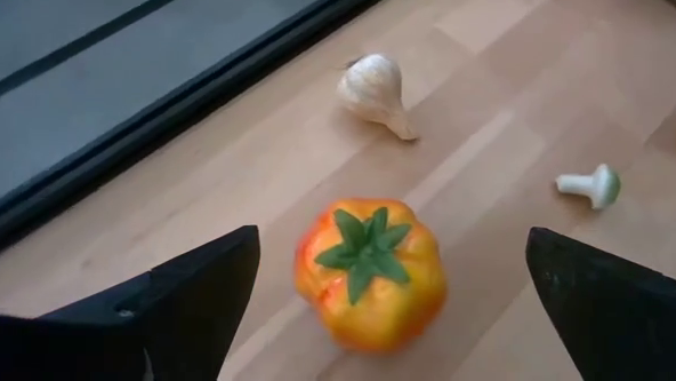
> Trimming the image from the top edge downward, which of the small mushroom near [590, 183] or the garlic bulb near [377, 87] stays visible longer?
The small mushroom.
> In a photo editor, should I drag the orange-yellow tomato near [370, 271] right or left to bring it horizontally closer to the small mushroom near [590, 183]?
Right.
> To stop the small mushroom near [590, 183] from being pushed sideways into the garlic bulb near [377, 87], which side of the small mushroom near [590, 183] should a stopper go on, right or left, as the camera sees it?
Left.
